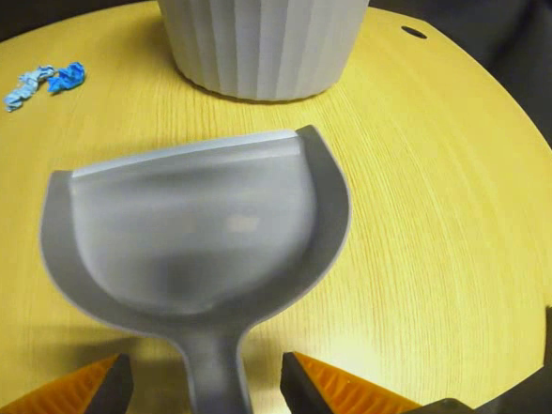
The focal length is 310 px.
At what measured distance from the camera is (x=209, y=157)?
21.0 centimetres

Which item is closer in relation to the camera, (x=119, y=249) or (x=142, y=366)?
(x=142, y=366)

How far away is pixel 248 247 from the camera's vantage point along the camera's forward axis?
0.635ft

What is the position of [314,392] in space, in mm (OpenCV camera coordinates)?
(21, 84, 102)

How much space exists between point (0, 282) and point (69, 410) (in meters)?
0.17

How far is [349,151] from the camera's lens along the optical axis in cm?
24.8

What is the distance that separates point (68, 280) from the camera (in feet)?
0.48

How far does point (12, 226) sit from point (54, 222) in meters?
0.07

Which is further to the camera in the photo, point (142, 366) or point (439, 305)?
point (439, 305)

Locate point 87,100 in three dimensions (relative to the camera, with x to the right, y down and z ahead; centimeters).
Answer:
(-19.2, -13.7, 26.0)

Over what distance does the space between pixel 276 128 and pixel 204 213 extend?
0.362 feet

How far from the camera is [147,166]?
19.9 centimetres

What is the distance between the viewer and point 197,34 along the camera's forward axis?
19.7cm

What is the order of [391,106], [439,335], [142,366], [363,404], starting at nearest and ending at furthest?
[363,404]
[142,366]
[439,335]
[391,106]

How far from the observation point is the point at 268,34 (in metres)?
0.18

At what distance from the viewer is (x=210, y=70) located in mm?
233

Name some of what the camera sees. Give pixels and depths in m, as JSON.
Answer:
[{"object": "desktop", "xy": [441, 197], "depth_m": 0.238}]

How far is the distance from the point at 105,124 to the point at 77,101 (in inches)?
2.78
